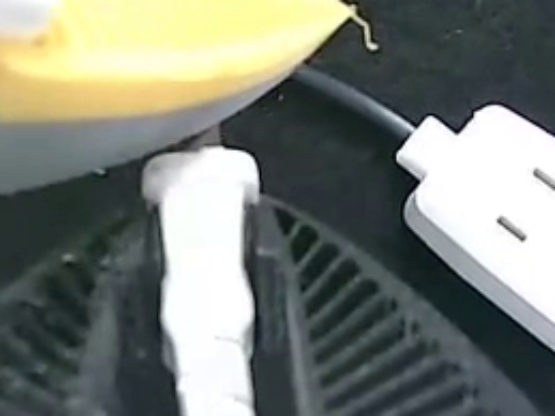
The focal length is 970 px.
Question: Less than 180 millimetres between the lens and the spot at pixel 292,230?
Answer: yes

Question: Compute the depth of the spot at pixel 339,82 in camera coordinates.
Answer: ~205 millimetres

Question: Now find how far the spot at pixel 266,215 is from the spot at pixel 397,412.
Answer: ~37 millimetres

